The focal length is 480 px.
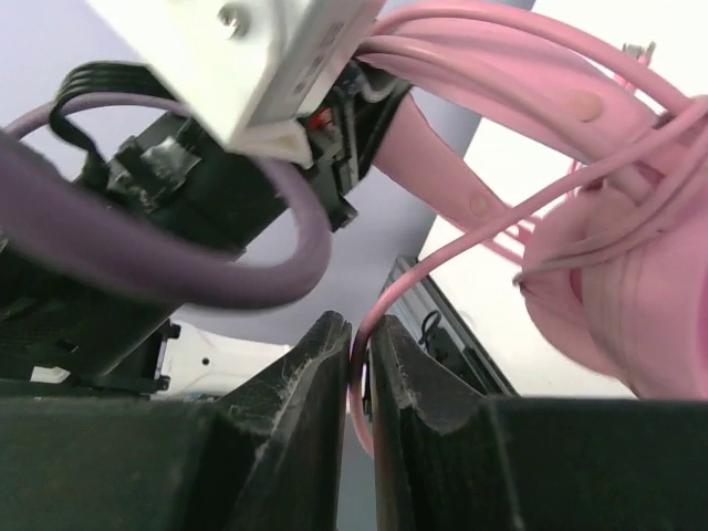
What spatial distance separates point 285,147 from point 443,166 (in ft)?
0.53

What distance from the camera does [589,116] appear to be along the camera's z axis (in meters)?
0.14

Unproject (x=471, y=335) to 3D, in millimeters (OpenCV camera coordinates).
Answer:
(146, 87, 586)

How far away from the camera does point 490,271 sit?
57.4cm

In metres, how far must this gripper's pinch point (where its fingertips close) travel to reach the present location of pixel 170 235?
0.07

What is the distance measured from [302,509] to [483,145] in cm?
63.2

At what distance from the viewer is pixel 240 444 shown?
4.2 centimetres

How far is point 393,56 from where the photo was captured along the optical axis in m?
0.17

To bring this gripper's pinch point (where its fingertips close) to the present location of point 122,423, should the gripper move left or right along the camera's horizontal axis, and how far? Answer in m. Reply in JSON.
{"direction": "left", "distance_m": 0.018}

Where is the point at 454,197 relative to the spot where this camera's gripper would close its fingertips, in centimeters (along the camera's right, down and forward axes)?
(5.6, -5.7, 12.4)

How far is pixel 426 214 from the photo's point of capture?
2.538 feet

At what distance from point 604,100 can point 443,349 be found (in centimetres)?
50.2

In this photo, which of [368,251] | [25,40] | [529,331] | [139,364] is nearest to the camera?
[139,364]

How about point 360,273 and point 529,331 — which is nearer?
point 529,331

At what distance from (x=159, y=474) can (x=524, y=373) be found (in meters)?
0.50

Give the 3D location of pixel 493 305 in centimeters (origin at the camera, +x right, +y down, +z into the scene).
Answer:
(16.4, 4.7, 55.5)

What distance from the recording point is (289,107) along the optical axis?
4.38 inches

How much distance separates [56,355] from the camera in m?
0.16

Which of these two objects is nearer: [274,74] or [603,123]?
[274,74]

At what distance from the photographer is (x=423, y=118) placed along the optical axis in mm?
261

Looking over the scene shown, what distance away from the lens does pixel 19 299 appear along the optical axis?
14.4cm

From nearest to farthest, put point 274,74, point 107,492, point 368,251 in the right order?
point 107,492, point 274,74, point 368,251

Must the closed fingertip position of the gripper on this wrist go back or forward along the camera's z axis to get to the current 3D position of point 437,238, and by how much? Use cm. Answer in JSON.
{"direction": "forward", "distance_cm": 55.7}

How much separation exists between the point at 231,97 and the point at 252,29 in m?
0.01

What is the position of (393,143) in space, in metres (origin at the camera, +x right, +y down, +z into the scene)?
(0.021, -0.065, 0.251)

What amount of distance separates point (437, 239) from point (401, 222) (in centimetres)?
8.8

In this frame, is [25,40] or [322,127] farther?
[25,40]
